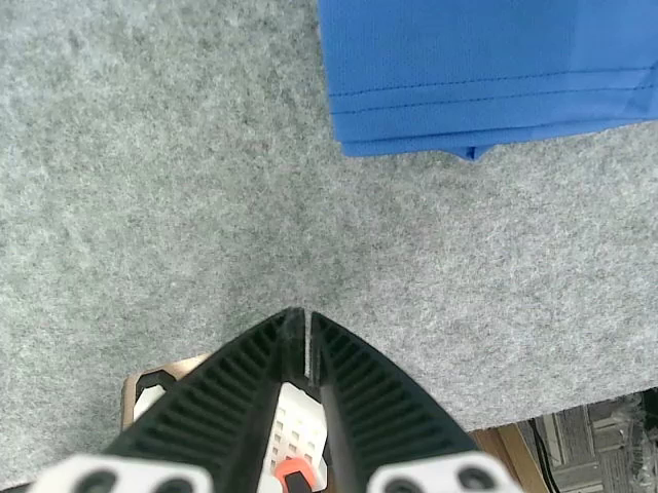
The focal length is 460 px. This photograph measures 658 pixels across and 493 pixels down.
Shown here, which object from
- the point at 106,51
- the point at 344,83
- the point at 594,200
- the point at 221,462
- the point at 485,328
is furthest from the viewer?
the point at 485,328

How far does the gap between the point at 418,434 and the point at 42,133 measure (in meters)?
0.199

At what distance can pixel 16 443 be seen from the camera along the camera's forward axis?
0.875 ft

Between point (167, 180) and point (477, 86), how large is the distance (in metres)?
0.135

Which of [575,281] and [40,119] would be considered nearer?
[40,119]

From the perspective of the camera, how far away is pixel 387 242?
0.219 metres

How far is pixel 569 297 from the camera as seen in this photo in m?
0.231

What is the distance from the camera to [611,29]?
16.0cm

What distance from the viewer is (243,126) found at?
198 millimetres

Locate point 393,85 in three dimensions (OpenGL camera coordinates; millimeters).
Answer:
(19, 57, -165)

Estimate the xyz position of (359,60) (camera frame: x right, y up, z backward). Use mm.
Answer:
(7, 66, -163)

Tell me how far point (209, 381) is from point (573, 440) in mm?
1424

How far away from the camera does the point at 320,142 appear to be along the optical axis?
0.657 feet

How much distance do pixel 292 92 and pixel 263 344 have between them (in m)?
0.116

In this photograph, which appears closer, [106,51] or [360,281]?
[106,51]

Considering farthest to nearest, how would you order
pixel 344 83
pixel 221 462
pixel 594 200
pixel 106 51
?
pixel 594 200, pixel 106 51, pixel 344 83, pixel 221 462

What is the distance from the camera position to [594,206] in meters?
0.212

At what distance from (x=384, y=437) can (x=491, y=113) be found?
0.124m

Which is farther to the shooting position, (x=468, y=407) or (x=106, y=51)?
(x=468, y=407)

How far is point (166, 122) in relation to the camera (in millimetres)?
197

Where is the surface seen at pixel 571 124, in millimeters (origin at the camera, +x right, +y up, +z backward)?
(85, 45, -170)

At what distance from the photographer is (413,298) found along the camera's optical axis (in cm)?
23.0

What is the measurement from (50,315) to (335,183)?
0.159m
